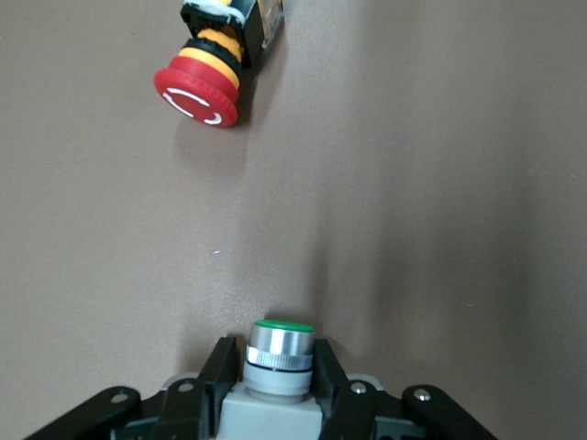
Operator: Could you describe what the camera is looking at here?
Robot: The camera looks at a plain, smooth grey-brown surface with few things on it. Near the top lies a component with a round head, bands of yellow and black and a dark body, while at the bottom edge black gripper fingers surround another cylindrical component. Soft shadows fall across the right side of the surface.
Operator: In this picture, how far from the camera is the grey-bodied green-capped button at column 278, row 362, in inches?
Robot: About 5.1 in
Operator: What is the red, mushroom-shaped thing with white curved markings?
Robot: An emergency stop button
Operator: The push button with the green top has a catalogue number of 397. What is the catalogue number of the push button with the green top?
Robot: 397
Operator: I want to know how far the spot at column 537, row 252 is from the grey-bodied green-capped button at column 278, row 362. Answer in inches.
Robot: About 4.9 in
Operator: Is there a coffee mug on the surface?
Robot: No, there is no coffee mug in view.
